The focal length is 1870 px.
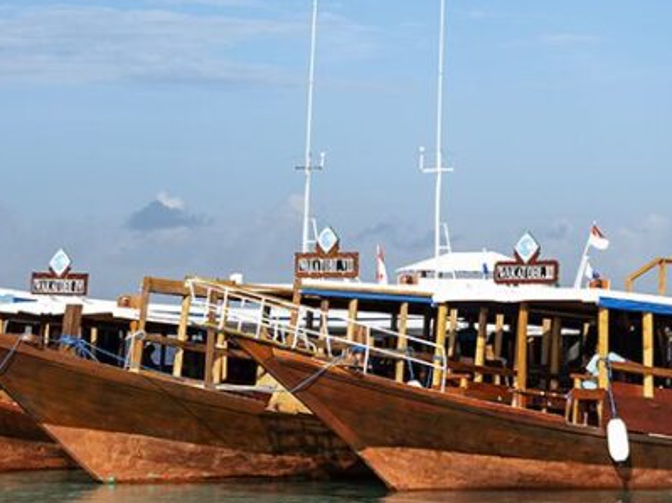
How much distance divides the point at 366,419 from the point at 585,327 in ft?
16.7

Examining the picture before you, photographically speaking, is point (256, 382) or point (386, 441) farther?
point (256, 382)

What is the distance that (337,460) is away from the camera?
2878cm

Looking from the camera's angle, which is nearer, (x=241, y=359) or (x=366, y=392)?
(x=366, y=392)

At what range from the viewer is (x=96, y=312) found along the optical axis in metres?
31.6

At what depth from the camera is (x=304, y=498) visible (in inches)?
1022

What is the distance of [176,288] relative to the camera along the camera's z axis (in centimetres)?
2754

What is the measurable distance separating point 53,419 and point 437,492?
5.60 m

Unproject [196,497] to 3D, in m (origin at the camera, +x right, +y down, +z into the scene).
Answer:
(-1.92, 3.38, 25.74)

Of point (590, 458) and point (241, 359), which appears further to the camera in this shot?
point (241, 359)

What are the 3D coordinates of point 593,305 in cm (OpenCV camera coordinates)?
(360, 75, 2606)

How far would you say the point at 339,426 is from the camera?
25.6m

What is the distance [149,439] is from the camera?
89.9ft

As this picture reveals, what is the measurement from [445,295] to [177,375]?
4.58 metres

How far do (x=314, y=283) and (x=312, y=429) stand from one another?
8.24ft

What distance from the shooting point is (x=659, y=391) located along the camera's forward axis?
26.9 metres

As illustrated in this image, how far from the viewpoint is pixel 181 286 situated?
27503 millimetres

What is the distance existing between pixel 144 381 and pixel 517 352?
17.4 feet

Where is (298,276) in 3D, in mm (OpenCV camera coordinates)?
(-577, 396, 29273)

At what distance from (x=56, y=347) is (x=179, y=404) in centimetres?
582

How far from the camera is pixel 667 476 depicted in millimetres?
26735
